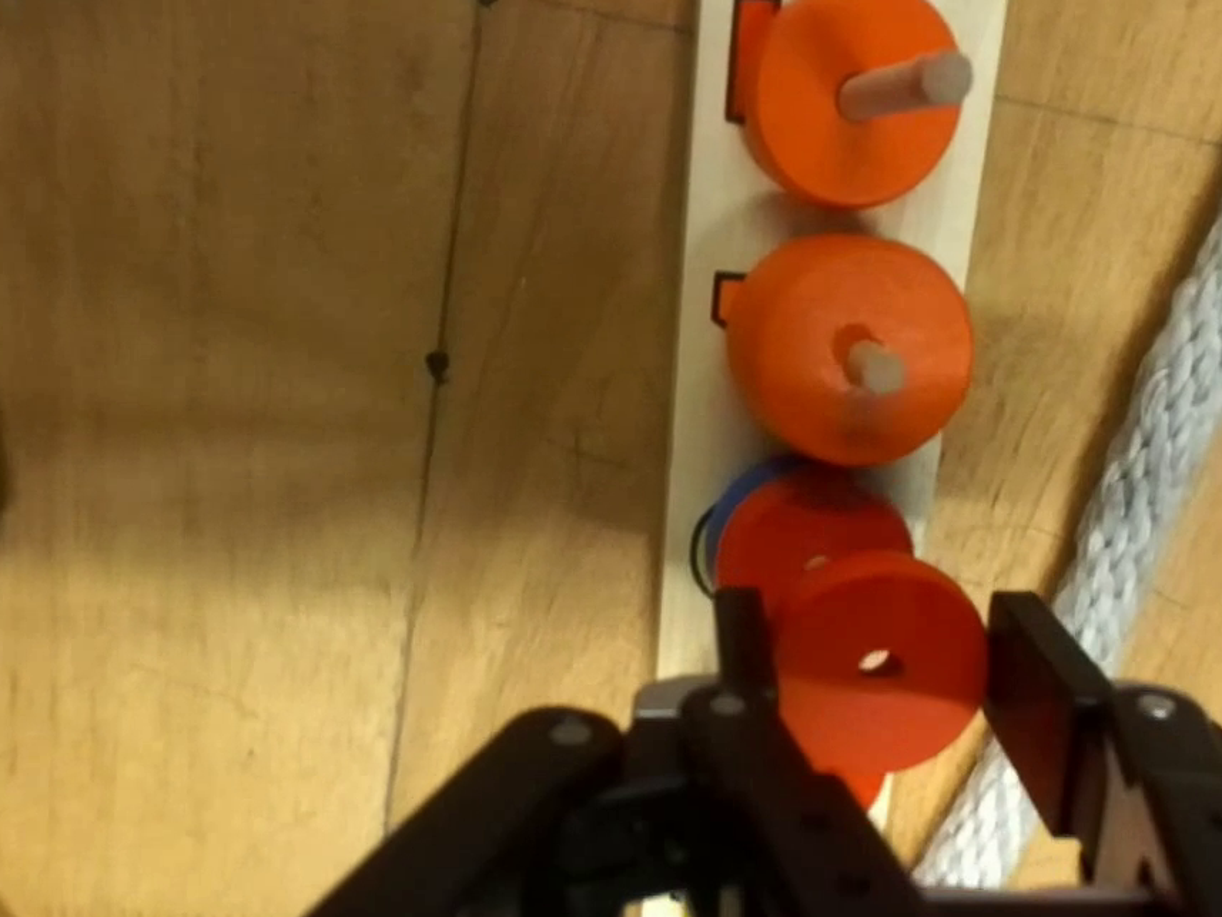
### To set a cup down as far from the orange-red disc at (874, 625) as possible, which side of the image should it go on, right or left?
left

### With y growing downward, would a filter keeping objects whose y is greater than the y of the orange disc at (841, 294) keep the orange-red disc at (874, 625)?
yes

